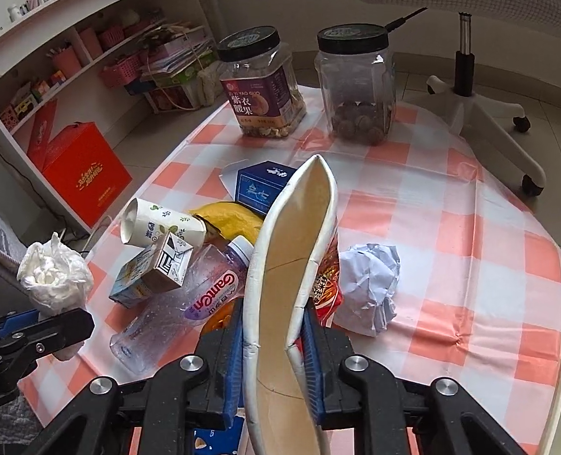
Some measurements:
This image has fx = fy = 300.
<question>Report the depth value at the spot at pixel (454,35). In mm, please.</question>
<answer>835 mm</answer>
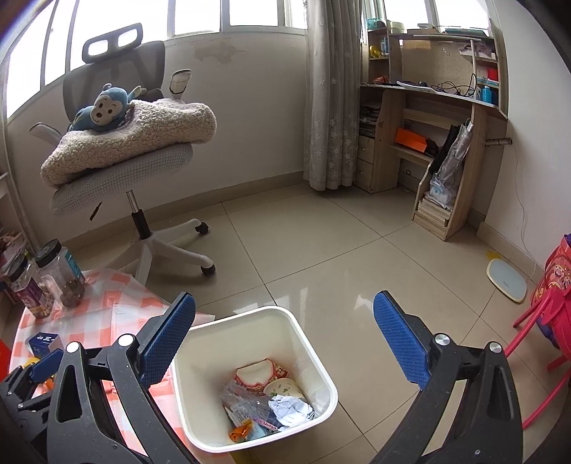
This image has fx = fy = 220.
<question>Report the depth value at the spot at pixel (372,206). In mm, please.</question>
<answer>1231 mm</answer>
